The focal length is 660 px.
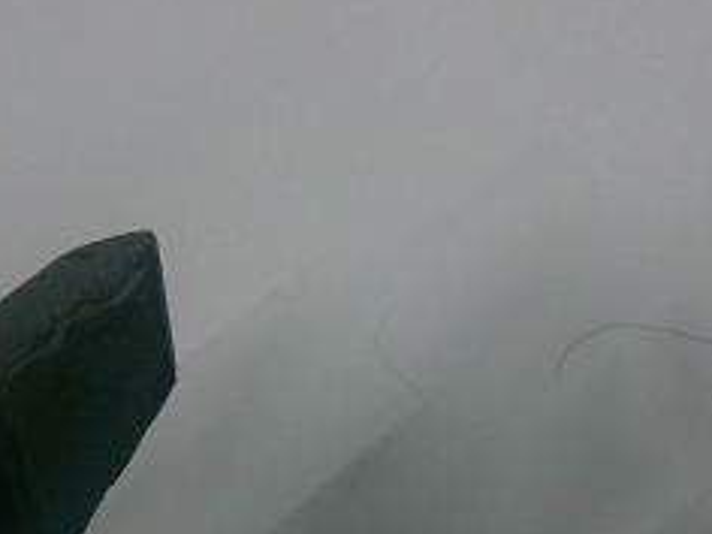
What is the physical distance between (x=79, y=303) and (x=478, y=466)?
0.235 ft

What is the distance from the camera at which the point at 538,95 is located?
0.529 feet

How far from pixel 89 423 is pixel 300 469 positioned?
0.178 feet

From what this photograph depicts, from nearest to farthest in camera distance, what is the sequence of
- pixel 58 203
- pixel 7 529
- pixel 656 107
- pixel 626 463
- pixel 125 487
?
pixel 7 529 < pixel 626 463 < pixel 125 487 < pixel 656 107 < pixel 58 203

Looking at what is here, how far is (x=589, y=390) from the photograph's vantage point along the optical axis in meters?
0.117

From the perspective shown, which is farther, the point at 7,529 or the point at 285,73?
the point at 285,73

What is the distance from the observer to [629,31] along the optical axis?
0.167 meters

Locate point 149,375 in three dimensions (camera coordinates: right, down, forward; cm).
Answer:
(-2.7, 1.4, 8.8)

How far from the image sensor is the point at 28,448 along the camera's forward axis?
0.217 feet

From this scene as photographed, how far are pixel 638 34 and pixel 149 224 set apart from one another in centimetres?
13.3

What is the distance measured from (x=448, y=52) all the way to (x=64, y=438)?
14.2 cm

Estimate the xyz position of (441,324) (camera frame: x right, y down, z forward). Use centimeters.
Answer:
(1.8, 1.2, 13.2)

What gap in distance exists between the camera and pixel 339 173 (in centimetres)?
16.1

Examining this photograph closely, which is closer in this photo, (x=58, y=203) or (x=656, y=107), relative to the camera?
(x=656, y=107)

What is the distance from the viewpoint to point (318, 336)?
0.449ft

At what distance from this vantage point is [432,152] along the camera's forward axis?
0.158m

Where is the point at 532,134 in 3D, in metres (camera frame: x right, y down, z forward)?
(0.042, -0.032, 0.154)

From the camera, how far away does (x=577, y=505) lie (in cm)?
10.6

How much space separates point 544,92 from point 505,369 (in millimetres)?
76

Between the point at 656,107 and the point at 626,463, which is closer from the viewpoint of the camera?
the point at 626,463

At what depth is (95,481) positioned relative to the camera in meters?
0.076

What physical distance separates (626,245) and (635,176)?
19 millimetres

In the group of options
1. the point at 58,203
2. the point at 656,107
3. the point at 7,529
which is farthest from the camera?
the point at 58,203
